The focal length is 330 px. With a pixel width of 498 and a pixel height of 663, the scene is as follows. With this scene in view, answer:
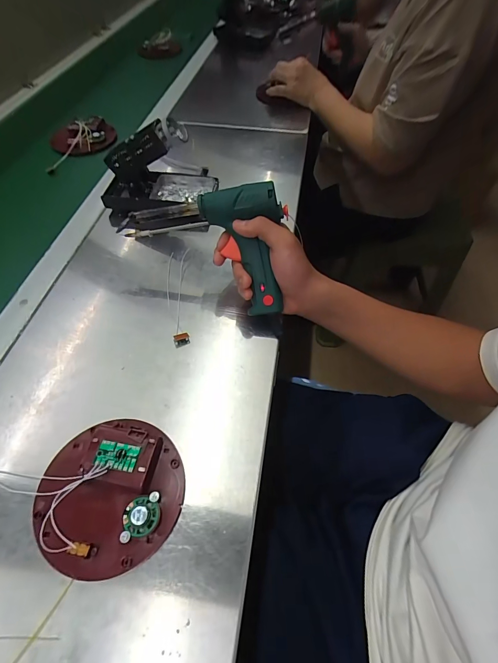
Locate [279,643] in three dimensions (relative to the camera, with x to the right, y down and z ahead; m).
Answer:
(0.030, 0.309, 0.321)

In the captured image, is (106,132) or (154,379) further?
(106,132)

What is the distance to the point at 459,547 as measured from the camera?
0.24 m

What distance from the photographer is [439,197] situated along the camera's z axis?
773 millimetres

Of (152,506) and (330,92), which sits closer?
(152,506)

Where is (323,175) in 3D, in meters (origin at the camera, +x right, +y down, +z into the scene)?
(0.180, -0.377, 0.784)

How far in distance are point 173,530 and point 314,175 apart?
2.557ft

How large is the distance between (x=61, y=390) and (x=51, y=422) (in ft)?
0.11

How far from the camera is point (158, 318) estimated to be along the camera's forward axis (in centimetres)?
39.7

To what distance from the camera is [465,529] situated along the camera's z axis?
0.25 m

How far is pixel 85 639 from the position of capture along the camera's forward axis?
0.759ft

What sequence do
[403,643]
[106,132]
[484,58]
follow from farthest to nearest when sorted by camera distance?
[106,132]
[484,58]
[403,643]

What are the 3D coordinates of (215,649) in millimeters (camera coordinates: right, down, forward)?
(-24, 225, 230)

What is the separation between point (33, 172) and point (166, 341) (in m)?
0.57

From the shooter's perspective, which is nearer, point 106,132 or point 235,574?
point 235,574

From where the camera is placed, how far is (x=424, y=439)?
1.322ft

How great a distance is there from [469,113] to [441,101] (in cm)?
9.8

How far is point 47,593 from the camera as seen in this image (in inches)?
9.68

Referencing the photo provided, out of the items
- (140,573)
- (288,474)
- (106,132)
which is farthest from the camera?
(106,132)

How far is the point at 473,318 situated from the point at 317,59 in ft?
4.91

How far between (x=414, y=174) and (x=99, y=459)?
740mm

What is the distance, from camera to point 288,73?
25.16 inches

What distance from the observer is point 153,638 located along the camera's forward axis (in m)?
0.23
